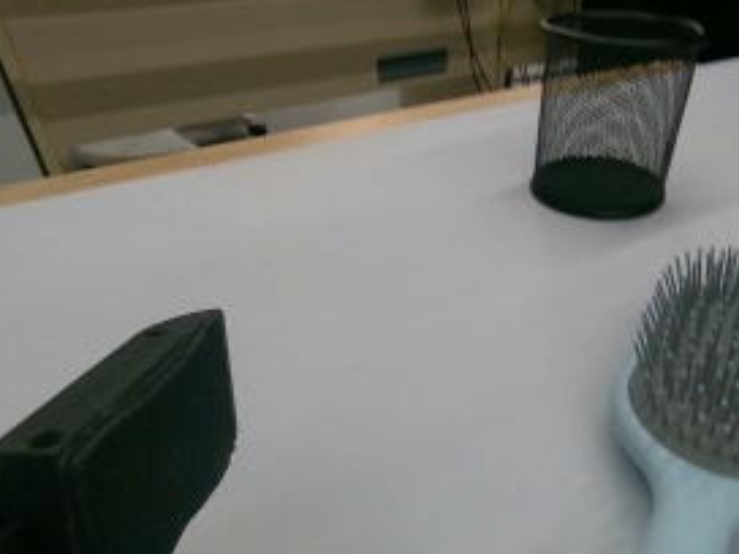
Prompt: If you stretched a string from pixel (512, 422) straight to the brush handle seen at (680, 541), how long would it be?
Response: 7 centimetres

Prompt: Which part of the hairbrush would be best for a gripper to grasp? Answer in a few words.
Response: its smooth handle

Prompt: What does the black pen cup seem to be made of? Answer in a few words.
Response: black metal mesh

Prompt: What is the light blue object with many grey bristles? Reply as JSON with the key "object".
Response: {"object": "hairbrush"}

